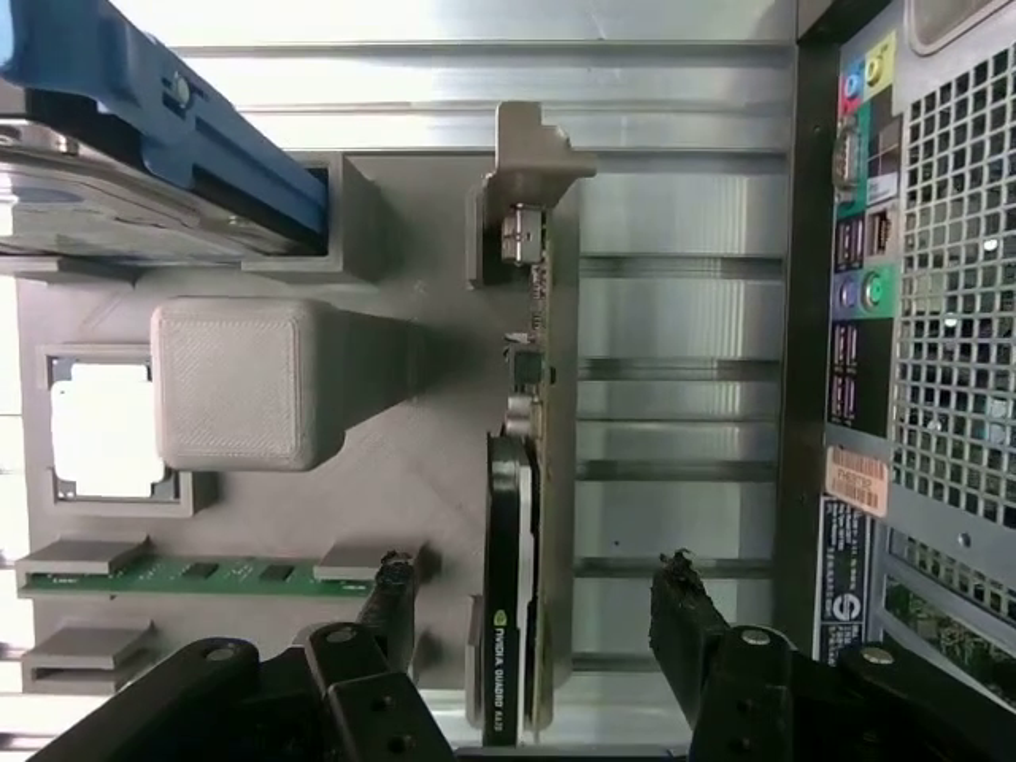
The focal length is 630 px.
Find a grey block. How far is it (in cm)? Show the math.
Position in the image: (240, 381)
Endpoints: (292, 299), (292, 470)
Size in the image = 470 - 299 = 171 px
Actual size: about 2.8 cm
Depth = focal length * actual size / size in the image = 630 * 2.8 / 171 = 10.3 cm
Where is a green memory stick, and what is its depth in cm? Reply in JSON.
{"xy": [191, 572], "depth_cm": 23.3}
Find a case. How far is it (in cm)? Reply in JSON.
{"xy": [939, 318], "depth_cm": 16.6}
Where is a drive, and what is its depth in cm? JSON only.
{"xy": [143, 143], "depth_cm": 10.7}
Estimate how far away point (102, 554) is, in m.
0.230
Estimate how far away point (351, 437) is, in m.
0.243
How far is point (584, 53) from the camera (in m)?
0.235
